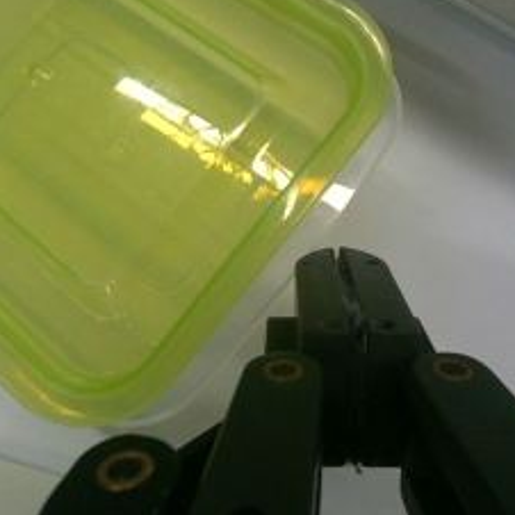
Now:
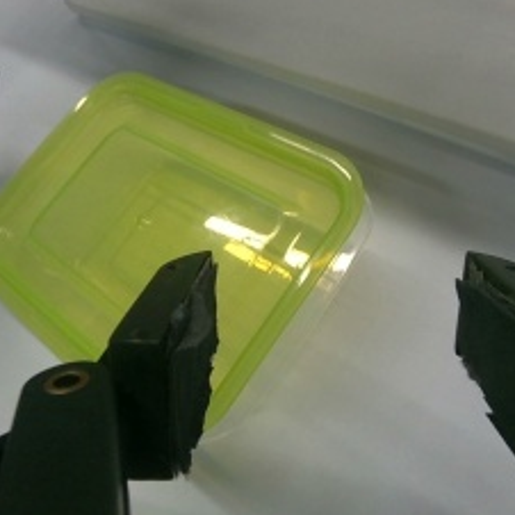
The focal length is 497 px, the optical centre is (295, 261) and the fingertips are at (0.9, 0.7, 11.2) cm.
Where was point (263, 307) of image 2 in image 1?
[227, 227]
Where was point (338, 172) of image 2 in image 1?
[359, 37]
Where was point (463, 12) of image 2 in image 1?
out of view
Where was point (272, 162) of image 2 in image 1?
[250, 8]
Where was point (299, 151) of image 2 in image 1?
out of view
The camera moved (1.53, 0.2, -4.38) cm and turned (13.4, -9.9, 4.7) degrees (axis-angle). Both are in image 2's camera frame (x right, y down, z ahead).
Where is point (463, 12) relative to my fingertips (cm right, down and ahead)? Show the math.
Match in image 1: out of view, so can't triangulate
Depth ≈ 23.1 cm
Right of the camera ≈ 7.9 cm
Down from the camera ≈ -11.7 cm
Offset = (right, down, depth) − fingertips = (7.9, -11.7, 23.1) − (0.9, 0.7, 11.2) = (7.0, -12.4, 11.9) cm
Between the fingers? no
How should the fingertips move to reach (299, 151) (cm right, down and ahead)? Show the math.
Match in image 1: out of view, so can't triangulate
Depth ≈ 18.0 cm
Right of the camera = (x − centre x) × depth / focal length = (299 − 295) × 18.0 / 497 = 0.1 cm
Down from the camera = (y − centre y) × depth / focal length = (151 − 261) × 18.0 / 497 = -4.0 cm
Offset = (right, down, depth) − fingertips = (0.1, -4.0, 18.0) − (0.9, 0.7, 11.2) = (-0.8, -4.7, 6.8) cm
Between the fingers? no
